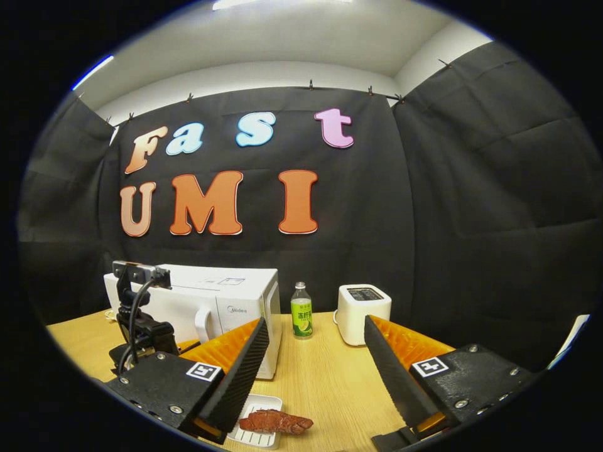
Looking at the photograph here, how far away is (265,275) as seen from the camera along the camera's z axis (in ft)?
1.59

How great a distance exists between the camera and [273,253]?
852 mm

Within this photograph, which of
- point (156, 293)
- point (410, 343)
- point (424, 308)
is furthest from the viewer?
point (424, 308)

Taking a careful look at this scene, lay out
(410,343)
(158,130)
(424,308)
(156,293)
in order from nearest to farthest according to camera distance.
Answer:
(410,343), (156,293), (424,308), (158,130)

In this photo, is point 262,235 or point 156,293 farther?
point 262,235

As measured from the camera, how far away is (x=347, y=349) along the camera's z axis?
437 mm

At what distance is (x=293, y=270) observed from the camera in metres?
0.85

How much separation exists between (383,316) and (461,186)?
2.285 ft

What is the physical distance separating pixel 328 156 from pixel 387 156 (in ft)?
1.09

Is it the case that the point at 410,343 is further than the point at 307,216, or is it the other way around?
the point at 307,216

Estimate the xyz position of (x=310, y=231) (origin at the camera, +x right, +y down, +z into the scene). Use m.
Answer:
(0.040, 0.027, 0.873)

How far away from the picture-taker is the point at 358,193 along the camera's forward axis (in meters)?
0.90

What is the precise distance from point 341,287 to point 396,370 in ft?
1.90

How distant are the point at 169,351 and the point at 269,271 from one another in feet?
1.30

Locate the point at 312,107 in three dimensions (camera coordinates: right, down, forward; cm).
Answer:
(5.1, -75.6, 93.9)

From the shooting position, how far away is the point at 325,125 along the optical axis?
0.93 metres

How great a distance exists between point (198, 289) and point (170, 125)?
1145 mm

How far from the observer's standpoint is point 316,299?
2.783 feet

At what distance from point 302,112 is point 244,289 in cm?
102.5

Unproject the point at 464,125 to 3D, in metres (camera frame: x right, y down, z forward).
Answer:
(0.738, -0.537, 0.576)

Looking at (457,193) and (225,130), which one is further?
(225,130)

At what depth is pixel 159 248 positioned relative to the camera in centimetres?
80.8

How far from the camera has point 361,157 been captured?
0.93 m
